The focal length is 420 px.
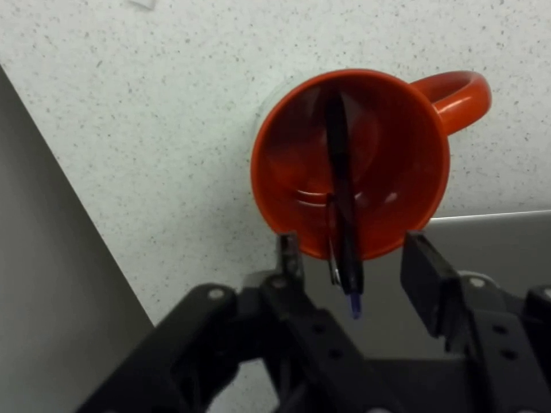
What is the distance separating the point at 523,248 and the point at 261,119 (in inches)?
7.36

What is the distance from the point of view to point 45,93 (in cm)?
25.5

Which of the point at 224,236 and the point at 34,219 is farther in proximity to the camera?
the point at 34,219

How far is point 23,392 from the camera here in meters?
0.271

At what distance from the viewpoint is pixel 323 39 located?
25.1 centimetres

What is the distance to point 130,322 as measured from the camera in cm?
38.9

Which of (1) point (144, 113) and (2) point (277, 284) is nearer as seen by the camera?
(2) point (277, 284)

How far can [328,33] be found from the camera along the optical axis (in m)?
0.250

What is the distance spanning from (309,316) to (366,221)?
116mm

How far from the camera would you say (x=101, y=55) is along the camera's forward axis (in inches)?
9.82

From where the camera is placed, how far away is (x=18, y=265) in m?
0.301

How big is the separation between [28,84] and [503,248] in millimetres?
312

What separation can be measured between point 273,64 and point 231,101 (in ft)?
0.112

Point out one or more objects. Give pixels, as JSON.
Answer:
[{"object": "black pen", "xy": [343, 201]}]

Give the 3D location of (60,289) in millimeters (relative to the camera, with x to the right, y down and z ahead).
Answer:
(-168, 65, 328)

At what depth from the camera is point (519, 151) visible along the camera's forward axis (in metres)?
0.274

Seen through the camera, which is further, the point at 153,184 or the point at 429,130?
the point at 153,184

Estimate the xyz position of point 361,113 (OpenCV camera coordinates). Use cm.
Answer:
(4.7, -5.1, 23.3)
